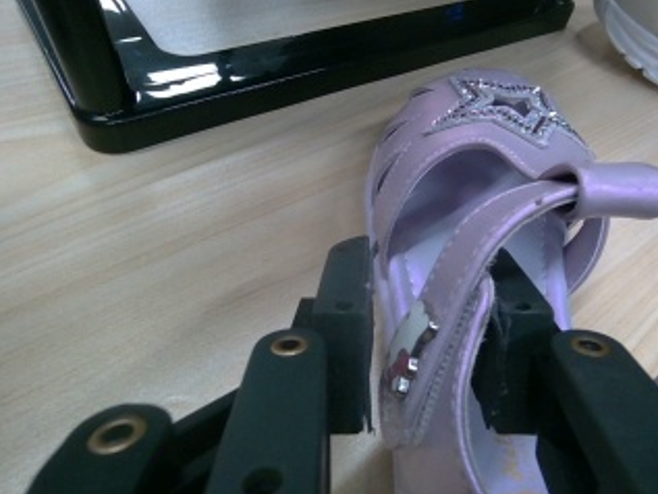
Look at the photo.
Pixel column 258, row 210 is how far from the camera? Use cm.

approximately 15.8 cm

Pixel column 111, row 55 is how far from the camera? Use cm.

approximately 14.9 cm

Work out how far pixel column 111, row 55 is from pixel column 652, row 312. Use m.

approximately 0.197 m

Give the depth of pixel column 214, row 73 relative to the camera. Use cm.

approximately 17.8 cm

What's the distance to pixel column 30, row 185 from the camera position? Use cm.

approximately 15.7 cm

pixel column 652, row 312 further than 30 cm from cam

no

